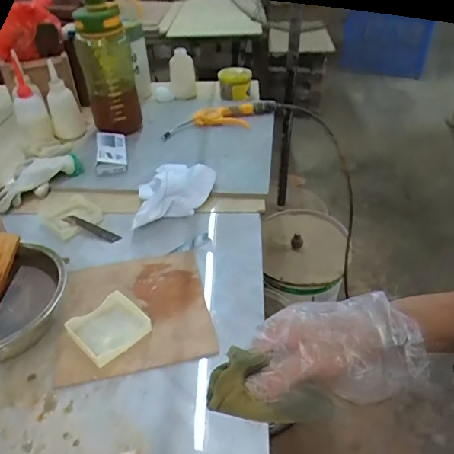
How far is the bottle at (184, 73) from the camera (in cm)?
103.4
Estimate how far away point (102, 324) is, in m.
0.49
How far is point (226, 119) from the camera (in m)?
0.91
